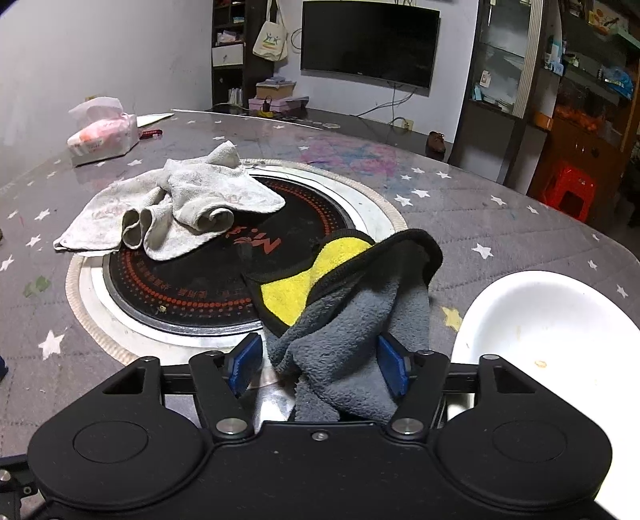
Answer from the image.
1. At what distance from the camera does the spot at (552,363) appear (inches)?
Approximately 6.1 in.
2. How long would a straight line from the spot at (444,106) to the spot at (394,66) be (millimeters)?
Approximately 453 mm.
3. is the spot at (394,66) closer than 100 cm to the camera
No.
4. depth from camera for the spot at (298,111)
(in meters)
Approximately 2.146 m.
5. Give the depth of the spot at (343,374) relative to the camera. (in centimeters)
Approximately 11.1 cm.
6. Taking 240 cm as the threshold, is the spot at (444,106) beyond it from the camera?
No.
